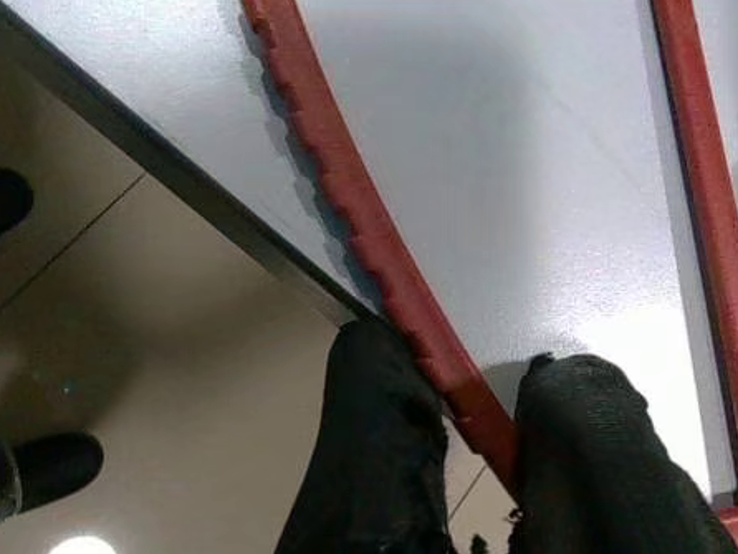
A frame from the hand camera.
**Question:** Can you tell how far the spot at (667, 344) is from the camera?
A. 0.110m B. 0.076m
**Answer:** A

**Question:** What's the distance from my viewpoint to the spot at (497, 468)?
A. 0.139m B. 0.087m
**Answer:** B

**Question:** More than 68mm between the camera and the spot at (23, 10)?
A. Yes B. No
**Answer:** A

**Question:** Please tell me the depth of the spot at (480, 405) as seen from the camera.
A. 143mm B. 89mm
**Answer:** B

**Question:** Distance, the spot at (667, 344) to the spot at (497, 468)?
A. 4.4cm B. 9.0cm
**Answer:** A

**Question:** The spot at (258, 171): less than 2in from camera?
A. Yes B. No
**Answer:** B

